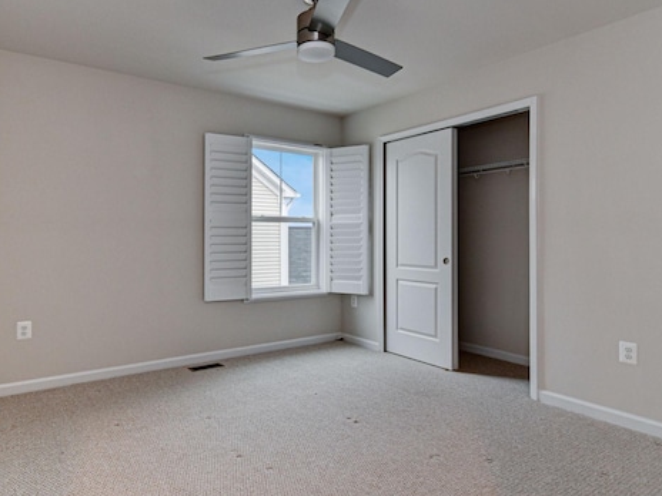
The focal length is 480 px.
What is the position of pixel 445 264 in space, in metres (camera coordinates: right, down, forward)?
(0.97, 0.13, 4.16)

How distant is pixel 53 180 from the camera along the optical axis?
133 inches

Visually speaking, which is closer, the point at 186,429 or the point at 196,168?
the point at 186,429

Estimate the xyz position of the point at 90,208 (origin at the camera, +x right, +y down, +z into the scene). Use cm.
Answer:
(-186, -30, 355)

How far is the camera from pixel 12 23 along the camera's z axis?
9.07 ft

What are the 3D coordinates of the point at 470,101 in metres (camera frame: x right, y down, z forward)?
(1.11, -1.18, 3.89)

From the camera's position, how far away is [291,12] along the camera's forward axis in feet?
8.99

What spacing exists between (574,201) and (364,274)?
2.08 metres

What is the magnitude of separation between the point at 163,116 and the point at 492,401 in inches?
132

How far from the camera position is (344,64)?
3.61 m

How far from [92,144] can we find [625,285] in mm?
3790

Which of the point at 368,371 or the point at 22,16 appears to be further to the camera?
the point at 368,371

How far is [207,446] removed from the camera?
255cm

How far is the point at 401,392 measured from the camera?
11.6 feet

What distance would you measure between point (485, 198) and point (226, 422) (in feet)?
10.5

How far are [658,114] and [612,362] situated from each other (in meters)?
1.50

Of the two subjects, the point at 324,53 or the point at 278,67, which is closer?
the point at 324,53

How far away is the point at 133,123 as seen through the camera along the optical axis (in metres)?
3.74

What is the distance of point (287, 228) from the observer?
4823 millimetres

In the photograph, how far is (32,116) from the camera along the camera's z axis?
3276mm

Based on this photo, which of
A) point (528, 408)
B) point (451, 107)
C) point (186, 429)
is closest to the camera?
point (186, 429)

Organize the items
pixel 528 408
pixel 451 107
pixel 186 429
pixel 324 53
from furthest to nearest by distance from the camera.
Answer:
pixel 451 107, pixel 528 408, pixel 186 429, pixel 324 53

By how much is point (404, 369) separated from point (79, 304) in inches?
105
